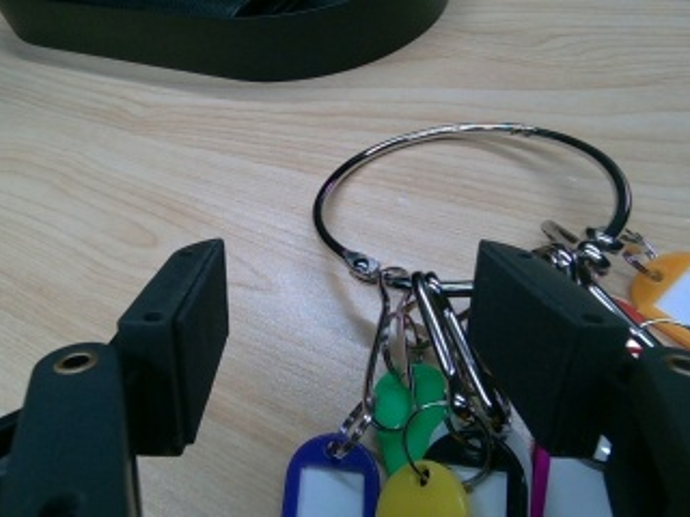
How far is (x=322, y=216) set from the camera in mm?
161

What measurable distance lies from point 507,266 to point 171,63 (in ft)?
0.676

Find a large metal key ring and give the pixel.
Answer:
(471, 138)

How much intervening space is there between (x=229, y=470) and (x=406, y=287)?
0.206 feet

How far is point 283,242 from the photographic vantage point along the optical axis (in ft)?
0.510

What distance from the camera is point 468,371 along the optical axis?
97 mm

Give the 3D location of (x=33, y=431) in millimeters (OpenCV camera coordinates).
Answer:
(-35, 20, 50)

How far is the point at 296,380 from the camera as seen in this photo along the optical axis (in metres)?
0.126

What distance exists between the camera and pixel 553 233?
0.131 meters

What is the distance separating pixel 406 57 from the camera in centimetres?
21.2

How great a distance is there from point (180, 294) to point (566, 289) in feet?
0.204

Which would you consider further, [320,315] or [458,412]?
[320,315]

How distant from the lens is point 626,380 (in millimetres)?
70

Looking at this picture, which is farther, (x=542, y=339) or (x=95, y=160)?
(x=95, y=160)

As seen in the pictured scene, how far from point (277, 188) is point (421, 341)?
8.1cm

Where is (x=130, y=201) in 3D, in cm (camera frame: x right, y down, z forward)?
(-8.3, -2.2, 17.5)

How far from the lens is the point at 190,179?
0.179 m

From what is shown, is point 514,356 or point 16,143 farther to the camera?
point 16,143
